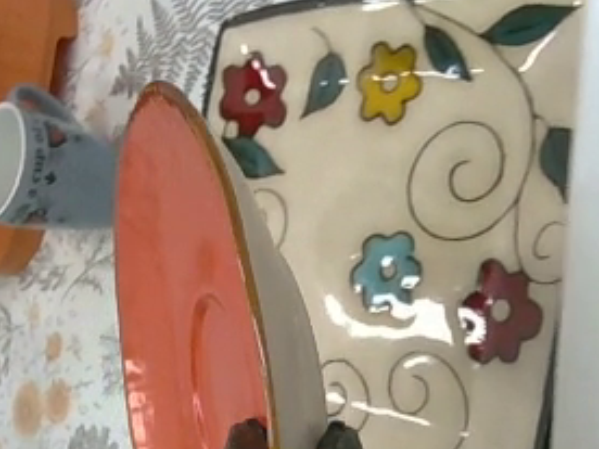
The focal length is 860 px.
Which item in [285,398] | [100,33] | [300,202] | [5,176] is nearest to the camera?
[285,398]

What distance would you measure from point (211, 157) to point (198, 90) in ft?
1.276

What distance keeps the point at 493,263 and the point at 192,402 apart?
0.530ft

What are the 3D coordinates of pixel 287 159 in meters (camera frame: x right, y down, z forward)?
(-0.005, -0.029, 0.401)

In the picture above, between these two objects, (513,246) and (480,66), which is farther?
(480,66)

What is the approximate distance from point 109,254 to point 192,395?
383 mm

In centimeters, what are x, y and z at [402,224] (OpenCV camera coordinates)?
(4.2, 0.1, 35.0)

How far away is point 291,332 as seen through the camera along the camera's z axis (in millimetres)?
125

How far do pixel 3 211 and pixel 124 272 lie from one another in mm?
301

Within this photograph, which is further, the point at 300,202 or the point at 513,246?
the point at 300,202

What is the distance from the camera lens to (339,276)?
0.368m

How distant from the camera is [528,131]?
316mm

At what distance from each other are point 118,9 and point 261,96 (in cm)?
22.4

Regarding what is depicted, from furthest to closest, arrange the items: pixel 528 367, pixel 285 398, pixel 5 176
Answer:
1. pixel 5 176
2. pixel 528 367
3. pixel 285 398

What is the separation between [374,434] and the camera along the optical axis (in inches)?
13.23

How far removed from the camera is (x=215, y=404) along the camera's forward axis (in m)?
0.177

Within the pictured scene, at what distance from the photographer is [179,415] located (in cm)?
19.4

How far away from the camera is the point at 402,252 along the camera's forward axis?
0.347 m

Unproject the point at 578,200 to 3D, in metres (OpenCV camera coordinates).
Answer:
(0.058, -0.005, 0.179)

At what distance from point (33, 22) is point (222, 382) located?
48.9cm

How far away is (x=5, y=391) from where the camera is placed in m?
0.627

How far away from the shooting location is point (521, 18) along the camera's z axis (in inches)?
12.71

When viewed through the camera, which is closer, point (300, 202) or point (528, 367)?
point (528, 367)
